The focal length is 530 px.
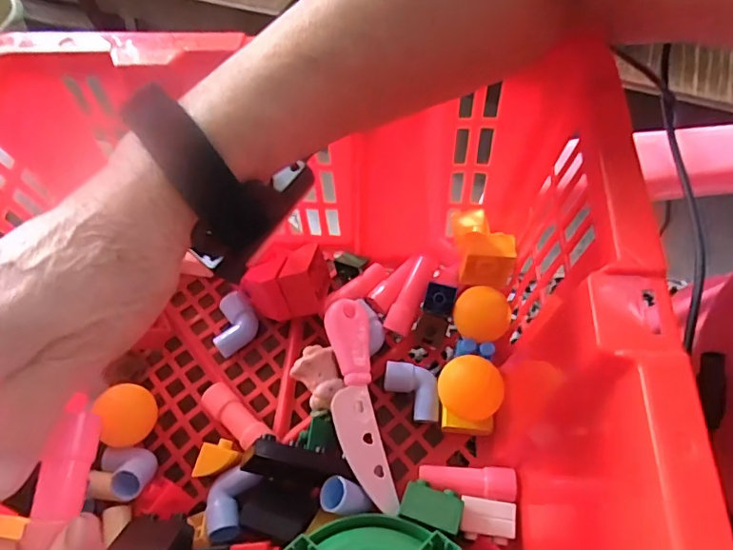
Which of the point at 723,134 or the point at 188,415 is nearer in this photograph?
the point at 188,415

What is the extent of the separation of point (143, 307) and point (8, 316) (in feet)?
0.132

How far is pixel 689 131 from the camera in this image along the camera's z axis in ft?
1.339

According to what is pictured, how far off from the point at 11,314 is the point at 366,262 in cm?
25.1

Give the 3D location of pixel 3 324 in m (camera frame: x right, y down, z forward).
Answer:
(-0.116, 0.016, 0.170)

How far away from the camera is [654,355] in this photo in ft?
0.627

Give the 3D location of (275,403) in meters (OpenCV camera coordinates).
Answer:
(-0.059, 0.084, 0.348)

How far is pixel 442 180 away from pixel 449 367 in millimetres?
136

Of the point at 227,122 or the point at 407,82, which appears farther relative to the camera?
the point at 407,82

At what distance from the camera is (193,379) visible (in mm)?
358

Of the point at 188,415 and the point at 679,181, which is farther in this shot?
the point at 679,181

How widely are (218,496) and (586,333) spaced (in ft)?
0.762

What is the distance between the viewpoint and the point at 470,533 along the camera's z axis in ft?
0.965

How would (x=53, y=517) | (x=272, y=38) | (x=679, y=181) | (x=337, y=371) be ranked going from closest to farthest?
(x=53, y=517) < (x=272, y=38) < (x=337, y=371) < (x=679, y=181)

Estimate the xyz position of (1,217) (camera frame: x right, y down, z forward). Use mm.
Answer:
(-205, -32, 301)

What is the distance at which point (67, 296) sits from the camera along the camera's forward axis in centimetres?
17.6

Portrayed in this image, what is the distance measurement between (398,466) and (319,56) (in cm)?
23.8

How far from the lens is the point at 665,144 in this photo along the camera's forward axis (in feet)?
1.357

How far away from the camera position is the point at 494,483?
0.305m

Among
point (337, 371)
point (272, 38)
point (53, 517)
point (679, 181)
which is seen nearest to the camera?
point (53, 517)

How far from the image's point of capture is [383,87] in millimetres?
218

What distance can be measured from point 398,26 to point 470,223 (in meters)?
0.178

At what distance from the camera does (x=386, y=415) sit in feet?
1.125
